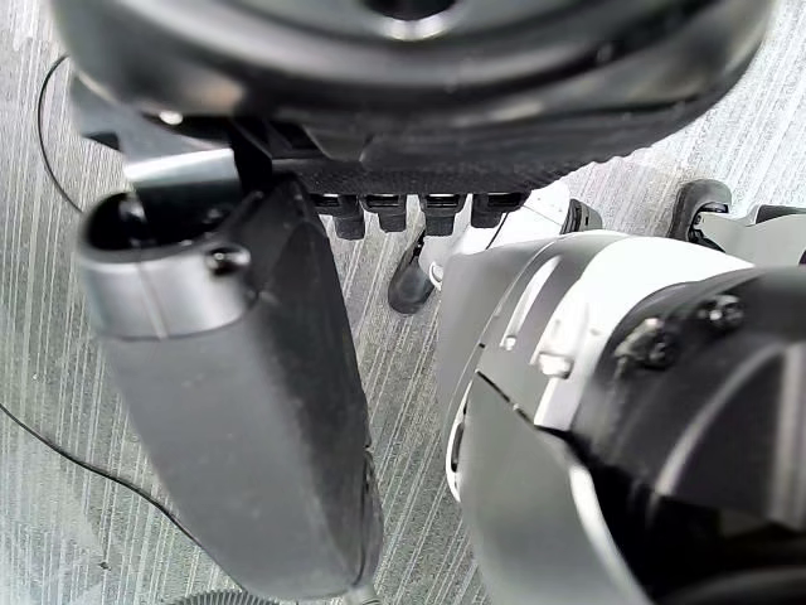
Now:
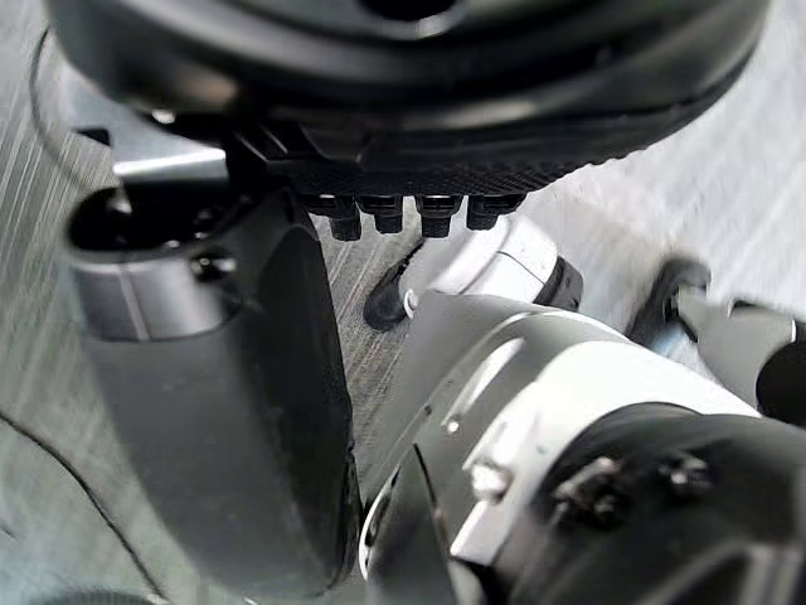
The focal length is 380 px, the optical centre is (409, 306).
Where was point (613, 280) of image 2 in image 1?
[631, 220]
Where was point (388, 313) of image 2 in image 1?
[411, 296]
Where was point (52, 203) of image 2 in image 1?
hidden
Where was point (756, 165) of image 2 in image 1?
[756, 74]
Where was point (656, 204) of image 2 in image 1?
hidden
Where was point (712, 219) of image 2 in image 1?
[722, 138]
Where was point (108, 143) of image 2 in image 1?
on the gripper
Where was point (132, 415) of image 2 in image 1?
on the gripper
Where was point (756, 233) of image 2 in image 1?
[769, 143]
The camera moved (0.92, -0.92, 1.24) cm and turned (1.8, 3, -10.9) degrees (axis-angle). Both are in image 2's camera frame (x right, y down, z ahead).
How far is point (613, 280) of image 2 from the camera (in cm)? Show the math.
In image 1: (631, 220)
Lens distortion: small
Without the rotation = (631, 220) rotated by (-1.8, -3, 10.9) degrees = (615, 275)
Disparity in y = 275 - 280 = -5 px, too small to triangulate
Depth by eye ≈ 56.8 cm
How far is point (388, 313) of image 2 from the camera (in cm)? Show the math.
In image 1: (411, 296)
Lens distortion: small
Without the rotation = (411, 296) rotated by (-1.8, -3, 10.9) degrees = (392, 307)
Disparity in y = 307 - 313 = -6 px, too small to triangulate
Depth by eye ≈ 57.4 cm
